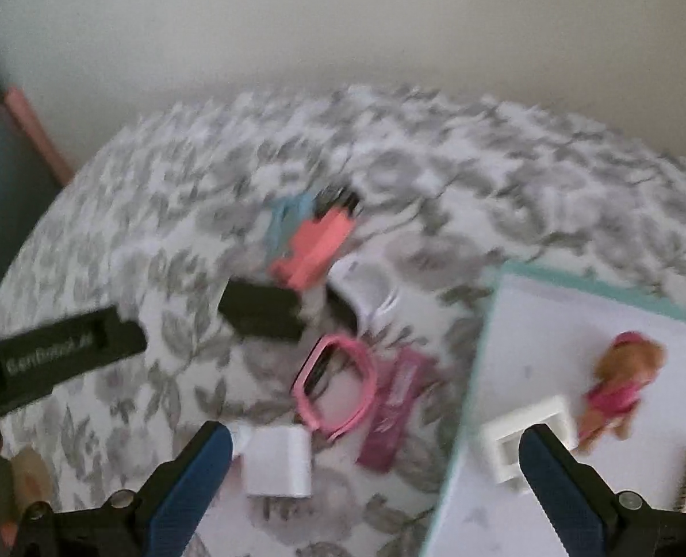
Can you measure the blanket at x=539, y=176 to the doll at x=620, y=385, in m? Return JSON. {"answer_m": 0.221}
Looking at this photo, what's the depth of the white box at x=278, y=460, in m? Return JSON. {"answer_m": 0.178}
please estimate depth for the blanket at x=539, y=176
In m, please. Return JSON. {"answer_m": 0.293}
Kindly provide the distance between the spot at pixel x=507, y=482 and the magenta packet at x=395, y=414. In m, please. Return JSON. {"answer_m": 0.080}
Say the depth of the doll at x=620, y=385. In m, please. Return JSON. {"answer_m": 0.141}
